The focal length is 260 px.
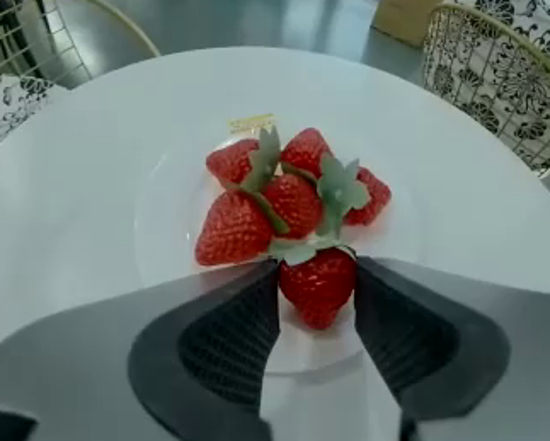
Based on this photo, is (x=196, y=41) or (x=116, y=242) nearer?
(x=116, y=242)

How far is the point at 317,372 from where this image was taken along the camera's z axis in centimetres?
11.4

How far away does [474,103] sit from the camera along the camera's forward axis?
14.69 inches

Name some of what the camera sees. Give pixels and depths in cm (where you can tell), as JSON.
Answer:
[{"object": "round white table", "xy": [38, 213]}, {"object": "small white plate", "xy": [164, 220], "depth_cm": 13.5}]

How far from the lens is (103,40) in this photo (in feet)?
5.02

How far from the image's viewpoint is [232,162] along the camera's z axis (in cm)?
13.1

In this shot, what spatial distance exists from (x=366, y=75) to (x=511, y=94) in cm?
30.9

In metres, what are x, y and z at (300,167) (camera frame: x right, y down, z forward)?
(0.013, -0.027, 0.129)

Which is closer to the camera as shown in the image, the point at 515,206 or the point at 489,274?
the point at 489,274

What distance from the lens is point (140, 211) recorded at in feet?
0.46

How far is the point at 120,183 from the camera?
0.15 metres

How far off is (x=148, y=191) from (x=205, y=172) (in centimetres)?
3.4

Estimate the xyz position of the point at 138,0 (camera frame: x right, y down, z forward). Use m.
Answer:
(-1.467, -2.017, 1.812)

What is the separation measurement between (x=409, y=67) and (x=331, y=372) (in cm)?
209.0

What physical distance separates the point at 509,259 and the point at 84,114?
0.33 m

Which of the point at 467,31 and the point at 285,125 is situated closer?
the point at 285,125

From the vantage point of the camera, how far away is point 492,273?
0.14 meters

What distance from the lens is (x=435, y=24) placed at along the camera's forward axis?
36.7 cm
